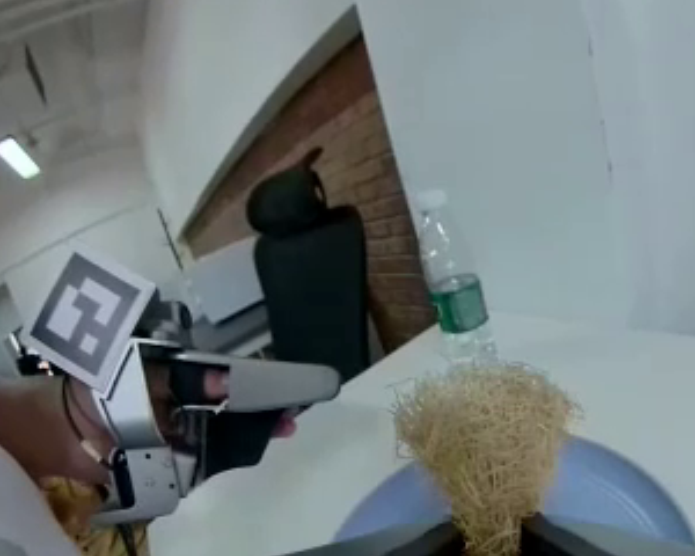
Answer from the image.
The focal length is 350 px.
The surface at [450, 119] and the surface at [654, 362] sit about four hundred fifty-nine millimetres from each other.
The surface at [332, 214] appears at a camera distance of eight hundred fifty-one millimetres.
The surface at [385, 38] appears at a camera distance of five hundred eighty-five millimetres.
